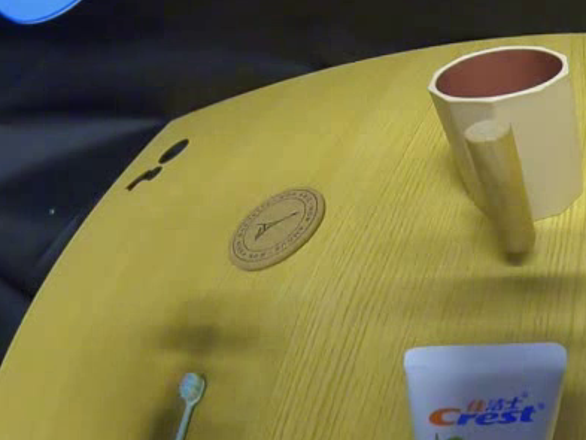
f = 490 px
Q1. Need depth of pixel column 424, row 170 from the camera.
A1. 36.6 centimetres

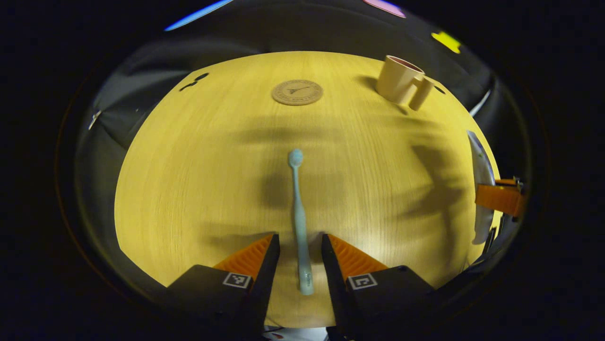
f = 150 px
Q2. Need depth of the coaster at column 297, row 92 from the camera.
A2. 22.3 centimetres

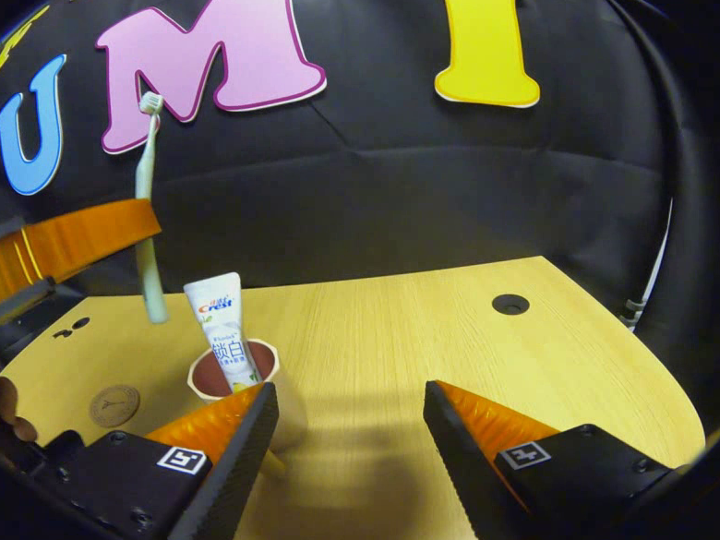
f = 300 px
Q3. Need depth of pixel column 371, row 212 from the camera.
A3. 44.6 centimetres

